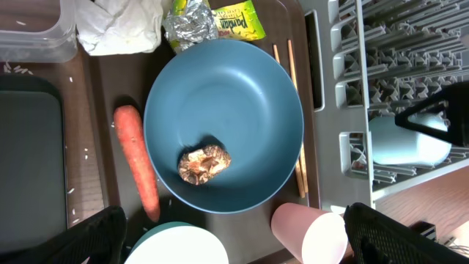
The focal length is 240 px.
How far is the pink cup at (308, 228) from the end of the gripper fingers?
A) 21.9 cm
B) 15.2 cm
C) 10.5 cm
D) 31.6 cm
A)
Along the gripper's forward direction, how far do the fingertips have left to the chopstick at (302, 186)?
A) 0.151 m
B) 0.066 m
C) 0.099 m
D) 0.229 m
D)
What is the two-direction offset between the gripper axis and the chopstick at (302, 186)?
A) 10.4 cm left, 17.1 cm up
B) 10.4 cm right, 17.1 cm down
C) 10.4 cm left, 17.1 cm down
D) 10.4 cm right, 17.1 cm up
B)
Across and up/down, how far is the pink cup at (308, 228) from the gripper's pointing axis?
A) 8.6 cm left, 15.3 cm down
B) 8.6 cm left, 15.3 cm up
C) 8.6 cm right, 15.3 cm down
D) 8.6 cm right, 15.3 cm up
C)
